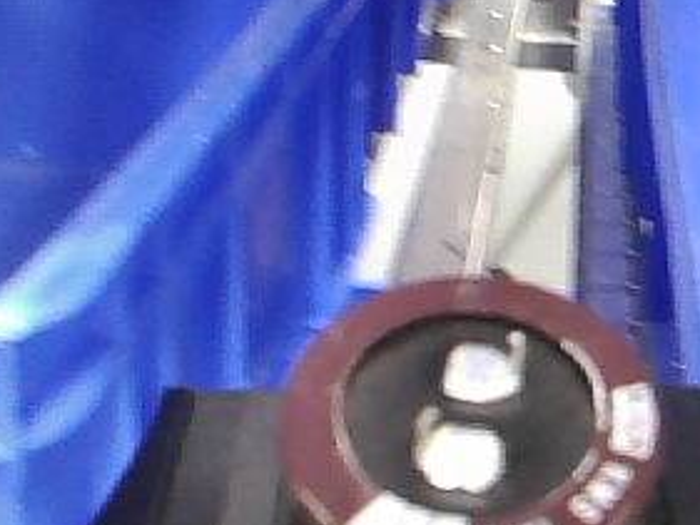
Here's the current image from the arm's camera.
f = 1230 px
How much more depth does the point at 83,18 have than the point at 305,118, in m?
0.175 metres
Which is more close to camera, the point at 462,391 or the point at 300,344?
the point at 462,391
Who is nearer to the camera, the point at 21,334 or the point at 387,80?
the point at 21,334
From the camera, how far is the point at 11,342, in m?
0.233 metres
